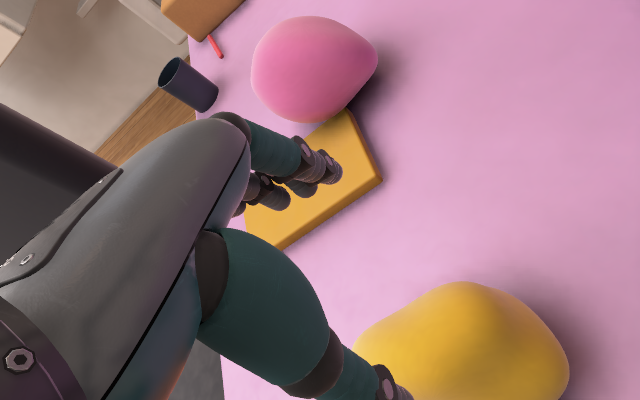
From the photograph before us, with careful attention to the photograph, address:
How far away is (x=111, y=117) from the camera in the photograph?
3.426 meters

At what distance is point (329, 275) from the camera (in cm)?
52.5

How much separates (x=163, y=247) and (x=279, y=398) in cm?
47.2

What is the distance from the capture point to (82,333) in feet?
0.228

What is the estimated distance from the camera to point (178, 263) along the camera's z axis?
8.7 cm

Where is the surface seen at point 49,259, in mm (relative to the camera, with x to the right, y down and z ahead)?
(-52, 11, 80)

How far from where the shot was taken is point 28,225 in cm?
68.9

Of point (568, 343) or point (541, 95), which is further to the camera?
point (541, 95)

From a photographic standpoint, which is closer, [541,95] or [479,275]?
[479,275]

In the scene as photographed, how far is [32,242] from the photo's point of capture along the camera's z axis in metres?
0.090

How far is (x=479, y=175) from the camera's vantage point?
453 mm

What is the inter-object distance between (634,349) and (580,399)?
5.6 cm

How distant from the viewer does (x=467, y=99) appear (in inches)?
19.72

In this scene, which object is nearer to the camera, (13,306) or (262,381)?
(13,306)

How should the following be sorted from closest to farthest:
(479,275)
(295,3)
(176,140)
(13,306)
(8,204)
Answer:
(13,306) < (176,140) < (479,275) < (8,204) < (295,3)

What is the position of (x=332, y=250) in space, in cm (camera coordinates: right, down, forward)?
(1.6, 6.5, 53.8)

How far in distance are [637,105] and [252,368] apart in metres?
0.433

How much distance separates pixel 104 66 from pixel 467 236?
10.967 feet

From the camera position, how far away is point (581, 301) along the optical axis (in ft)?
1.154

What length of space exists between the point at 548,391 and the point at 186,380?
89.1 centimetres

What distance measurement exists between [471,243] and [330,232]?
18.7cm

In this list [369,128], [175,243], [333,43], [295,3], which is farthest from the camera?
[295,3]

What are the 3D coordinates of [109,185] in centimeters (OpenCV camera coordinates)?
(-5.1, -0.4, 10.1)
